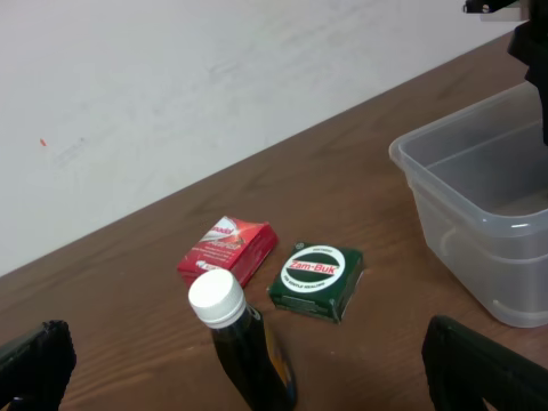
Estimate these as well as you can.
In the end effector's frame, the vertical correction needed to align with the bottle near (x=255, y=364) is 112 millimetres down.
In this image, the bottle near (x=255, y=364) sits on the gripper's right.
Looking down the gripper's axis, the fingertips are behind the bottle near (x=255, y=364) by 88 millimetres.
